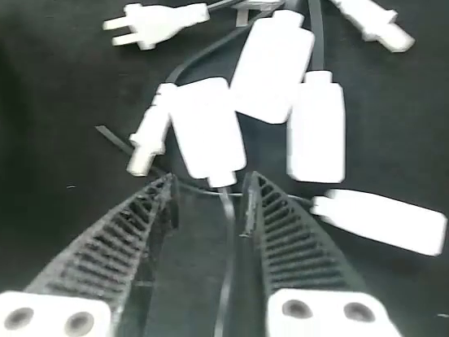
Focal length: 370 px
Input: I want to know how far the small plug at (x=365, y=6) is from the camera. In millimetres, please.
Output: About 189 millimetres from the camera.
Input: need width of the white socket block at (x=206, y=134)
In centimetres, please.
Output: About 3 centimetres, judging by the image.
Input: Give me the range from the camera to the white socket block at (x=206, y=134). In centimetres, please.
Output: I'd say 19 centimetres.
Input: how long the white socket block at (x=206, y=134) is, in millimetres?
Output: It's 55 millimetres long.
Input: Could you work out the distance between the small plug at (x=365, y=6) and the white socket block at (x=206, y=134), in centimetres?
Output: I get 10 centimetres.
